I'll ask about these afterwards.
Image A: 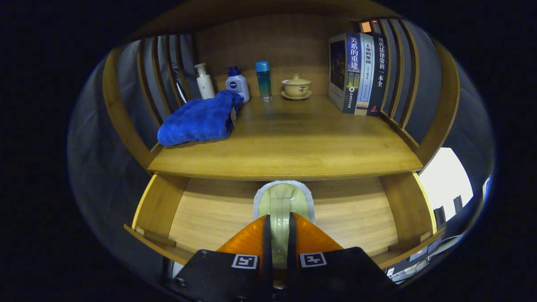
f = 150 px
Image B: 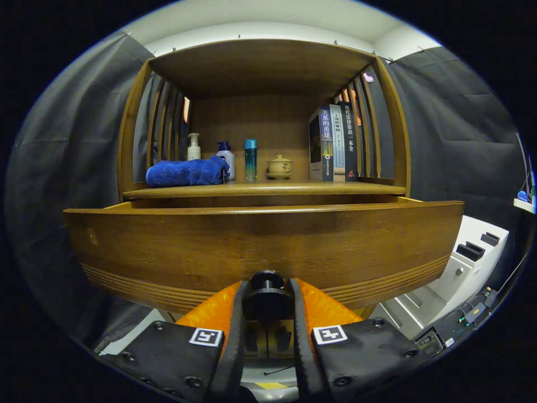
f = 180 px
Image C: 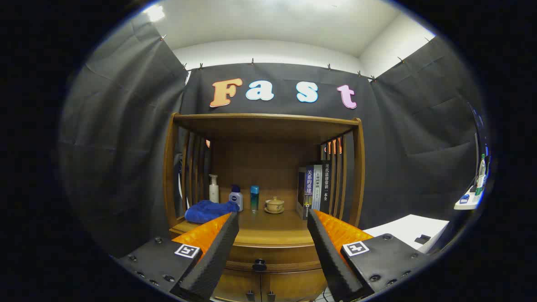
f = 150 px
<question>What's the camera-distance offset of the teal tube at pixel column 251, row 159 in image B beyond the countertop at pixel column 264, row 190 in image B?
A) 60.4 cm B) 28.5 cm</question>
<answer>B</answer>
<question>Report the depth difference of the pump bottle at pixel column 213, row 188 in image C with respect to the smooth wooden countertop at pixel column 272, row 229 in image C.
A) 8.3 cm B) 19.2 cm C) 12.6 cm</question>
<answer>B</answer>
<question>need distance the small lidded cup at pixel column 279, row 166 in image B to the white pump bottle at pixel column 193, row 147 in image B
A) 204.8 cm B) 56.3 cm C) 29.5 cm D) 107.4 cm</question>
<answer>C</answer>
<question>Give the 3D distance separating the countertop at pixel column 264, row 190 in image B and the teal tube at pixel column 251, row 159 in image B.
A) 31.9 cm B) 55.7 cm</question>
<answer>A</answer>
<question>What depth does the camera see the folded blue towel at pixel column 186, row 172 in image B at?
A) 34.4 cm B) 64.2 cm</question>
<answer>A</answer>
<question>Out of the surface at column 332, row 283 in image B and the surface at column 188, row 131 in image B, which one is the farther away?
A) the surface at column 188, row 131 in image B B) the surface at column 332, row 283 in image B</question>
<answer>A</answer>
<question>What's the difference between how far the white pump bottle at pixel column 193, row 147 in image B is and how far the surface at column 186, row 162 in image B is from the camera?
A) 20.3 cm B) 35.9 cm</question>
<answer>A</answer>
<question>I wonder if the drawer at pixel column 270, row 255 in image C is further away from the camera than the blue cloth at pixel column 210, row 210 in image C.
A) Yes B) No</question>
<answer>B</answer>
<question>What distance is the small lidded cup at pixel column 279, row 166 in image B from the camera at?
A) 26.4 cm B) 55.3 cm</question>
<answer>B</answer>
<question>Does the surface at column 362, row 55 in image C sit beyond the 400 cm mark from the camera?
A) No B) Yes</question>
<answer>A</answer>
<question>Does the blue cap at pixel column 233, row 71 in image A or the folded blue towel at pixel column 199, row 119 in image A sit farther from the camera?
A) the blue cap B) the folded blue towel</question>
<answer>A</answer>
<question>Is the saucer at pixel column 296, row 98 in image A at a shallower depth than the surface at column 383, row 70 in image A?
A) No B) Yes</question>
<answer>A</answer>
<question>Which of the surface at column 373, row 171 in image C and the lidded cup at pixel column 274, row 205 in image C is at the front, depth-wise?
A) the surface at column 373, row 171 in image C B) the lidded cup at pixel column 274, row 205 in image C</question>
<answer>B</answer>
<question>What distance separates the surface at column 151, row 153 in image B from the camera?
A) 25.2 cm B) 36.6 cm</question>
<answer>B</answer>
